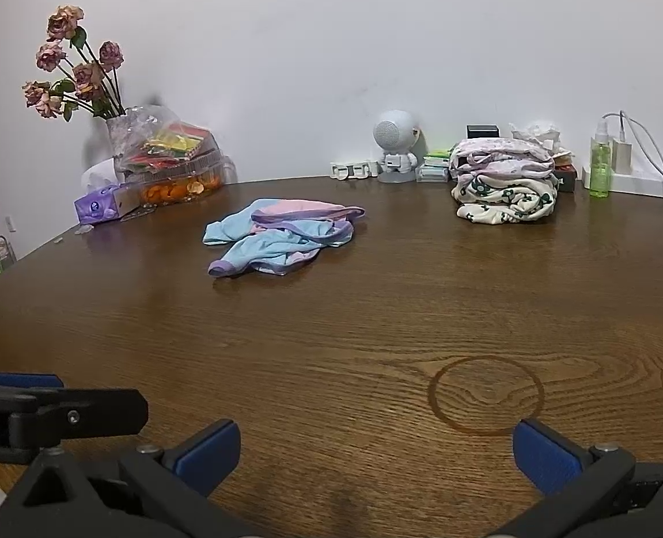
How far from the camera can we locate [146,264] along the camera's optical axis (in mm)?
563

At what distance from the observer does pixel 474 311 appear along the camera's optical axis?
32.1 cm

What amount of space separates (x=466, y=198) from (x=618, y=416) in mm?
411

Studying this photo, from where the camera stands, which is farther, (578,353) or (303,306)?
(303,306)

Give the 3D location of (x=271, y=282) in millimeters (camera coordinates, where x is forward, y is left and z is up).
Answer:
(431, 60, -13)

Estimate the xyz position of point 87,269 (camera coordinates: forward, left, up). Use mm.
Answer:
(610, 389, 10)

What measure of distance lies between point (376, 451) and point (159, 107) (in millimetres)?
1012

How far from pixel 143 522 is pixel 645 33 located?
885 mm

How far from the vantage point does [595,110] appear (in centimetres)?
63.7

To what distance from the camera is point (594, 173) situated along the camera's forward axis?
606 millimetres

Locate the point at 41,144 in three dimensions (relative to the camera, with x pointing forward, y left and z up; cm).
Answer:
(136.5, 114.6, 52.2)

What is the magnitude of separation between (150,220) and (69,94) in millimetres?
500

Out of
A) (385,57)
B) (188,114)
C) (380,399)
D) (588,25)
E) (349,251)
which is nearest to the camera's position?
(380,399)

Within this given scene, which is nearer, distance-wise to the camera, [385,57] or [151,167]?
[385,57]

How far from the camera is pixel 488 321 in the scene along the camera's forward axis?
30.4 cm

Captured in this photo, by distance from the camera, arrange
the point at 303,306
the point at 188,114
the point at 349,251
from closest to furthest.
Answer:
the point at 303,306 → the point at 349,251 → the point at 188,114

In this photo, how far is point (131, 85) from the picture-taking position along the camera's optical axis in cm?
105.6

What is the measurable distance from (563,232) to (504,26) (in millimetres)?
453

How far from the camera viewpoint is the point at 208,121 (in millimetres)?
998

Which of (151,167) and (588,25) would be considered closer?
(588,25)

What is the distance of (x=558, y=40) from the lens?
61.9 cm

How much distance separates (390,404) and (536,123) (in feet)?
2.197

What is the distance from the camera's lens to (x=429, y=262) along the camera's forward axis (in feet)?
1.380
